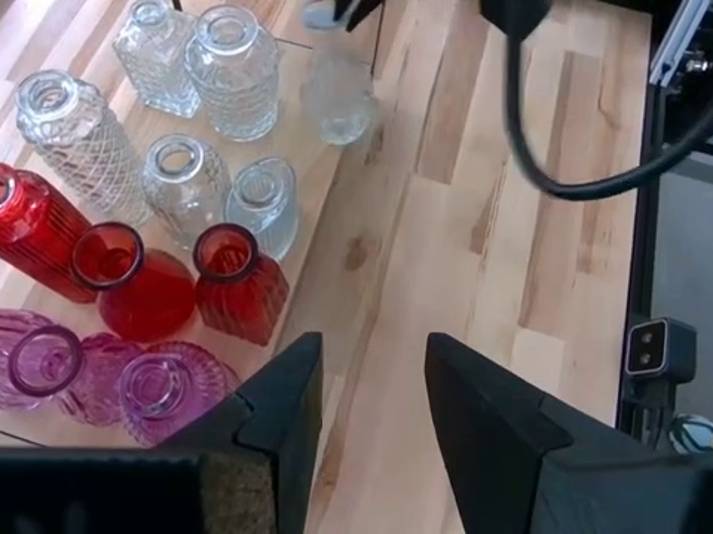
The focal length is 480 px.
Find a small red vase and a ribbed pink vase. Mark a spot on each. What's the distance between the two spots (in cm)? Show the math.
Small red vase: pixel (141, 279), depth ≈ 30.0 cm
Ribbed pink vase: pixel (177, 380), depth ≈ 24.3 cm
Gap across the image ≈ 6.5 cm
Depth gap = 30.0 - 24.3 = 5.7 cm
Distance = √(gap across the image² + depth gap²) = √(6.5² + 5.7²) = 8.6 cm
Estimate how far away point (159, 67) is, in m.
0.382
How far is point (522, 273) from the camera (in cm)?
44.6
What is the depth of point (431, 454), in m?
0.388
